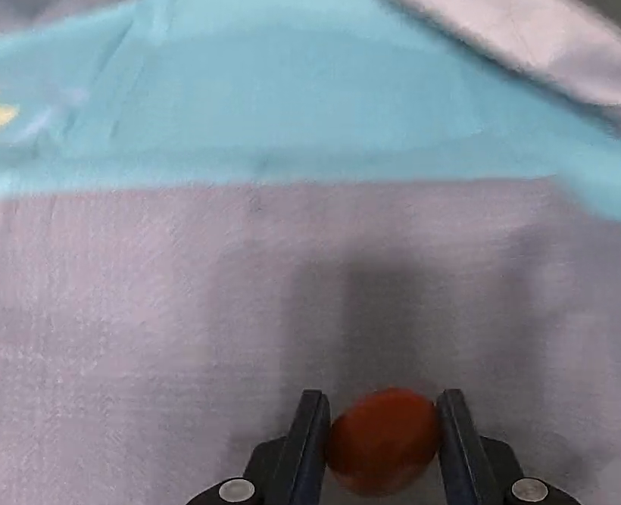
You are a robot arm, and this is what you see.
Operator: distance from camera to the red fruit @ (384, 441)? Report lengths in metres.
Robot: 0.10
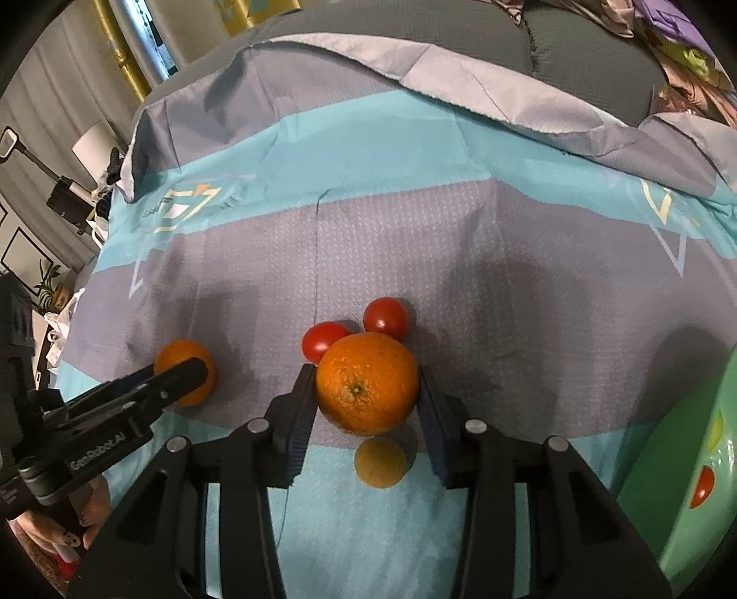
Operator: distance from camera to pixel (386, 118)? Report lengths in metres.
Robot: 0.31
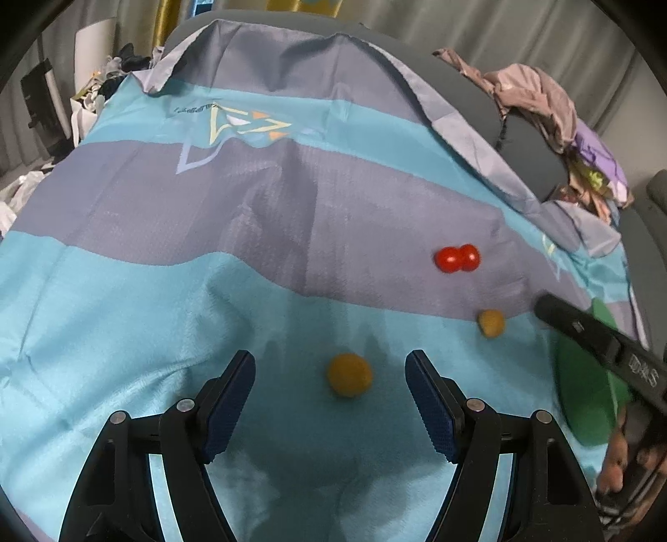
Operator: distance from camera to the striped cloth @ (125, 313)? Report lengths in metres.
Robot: 0.13
